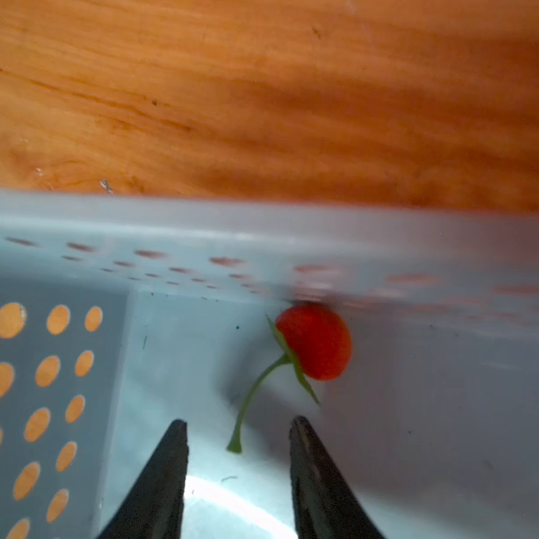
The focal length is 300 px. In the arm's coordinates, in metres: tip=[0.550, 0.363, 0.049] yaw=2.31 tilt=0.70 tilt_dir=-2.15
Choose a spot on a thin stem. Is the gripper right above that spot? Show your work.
Thin stem: at (256, 392)
Going straight down, the gripper lands at: (254, 419)
Gap right in the image ~ 0.001 m
Gap up in the image ~ 0.010 m
Image right, in the arm's axes = (cos(yaw), sin(yaw)) = (cos(2.31), sin(2.31)) = (-0.674, 0.739)
Image up, in the arm's axes = (-sin(yaw), cos(yaw)) = (-0.739, -0.674)
Move = gap right * image right + gap up * image up = 0.001 * (-0.674, 0.739) + 0.010 * (-0.739, -0.674) = (-0.008, -0.006) m
New position = tip + move = (0.550, 0.363) + (-0.008, -0.006) = (0.542, 0.357) m
Length of the move = sqrt((-0.008)**2 + (-0.006)**2) = 0.010 m
Lined up (within 0.02 m)? 0.010 < 0.02, so yes
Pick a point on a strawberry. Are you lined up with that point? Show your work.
Strawberry: at (317, 342)
Going straight down, the gripper lands at: (254, 419)
Gap right in the image ~ 0.024 m
Gap up in the image ~ 0.028 m
Image right, in the arm's axes = (cos(yaw), sin(yaw)) = (cos(2.31), sin(2.31)) = (-0.674, 0.739)
Image up, in the arm's axes = (-sin(yaw), cos(yaw)) = (-0.739, -0.674)
Move = gap right * image right + gap up * image up = 0.024 * (-0.674, 0.739) + 0.028 * (-0.739, -0.674) = (-0.037, -0.001) m
New position = tip + move = (0.550, 0.363) + (-0.037, -0.001) = (0.513, 0.362) m
Length of the move = sqrt((-0.037)**2 + (-0.001)**2) = 0.037 m
Lined up (within 0.02 m)? 0.037 >= 0.02, so no
